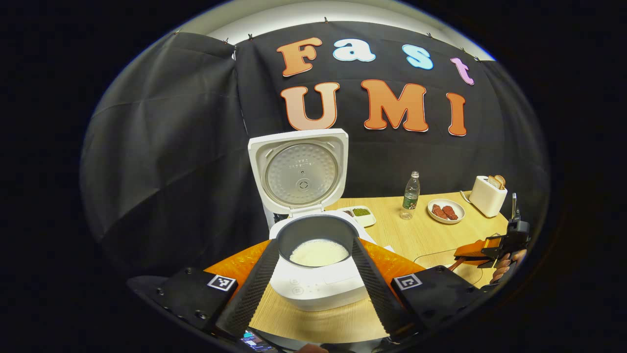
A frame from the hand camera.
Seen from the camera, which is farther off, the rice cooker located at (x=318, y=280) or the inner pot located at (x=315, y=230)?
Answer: inner pot
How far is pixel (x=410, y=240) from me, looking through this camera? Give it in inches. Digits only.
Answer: 17.5
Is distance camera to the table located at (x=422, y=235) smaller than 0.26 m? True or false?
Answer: false
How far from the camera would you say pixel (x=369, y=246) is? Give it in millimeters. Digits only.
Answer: 120
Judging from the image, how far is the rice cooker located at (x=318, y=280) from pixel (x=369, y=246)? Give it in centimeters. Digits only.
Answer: 14.9
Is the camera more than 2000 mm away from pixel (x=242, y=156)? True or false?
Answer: false
